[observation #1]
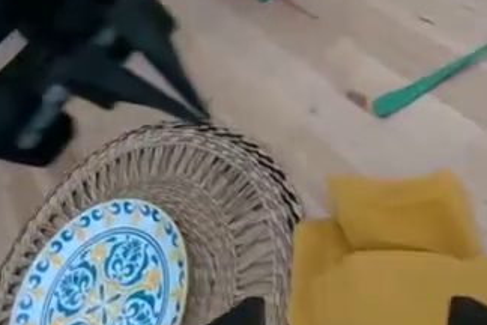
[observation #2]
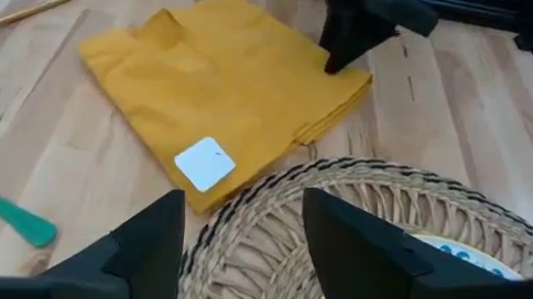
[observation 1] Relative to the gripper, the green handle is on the right.
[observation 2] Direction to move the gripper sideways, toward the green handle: left.
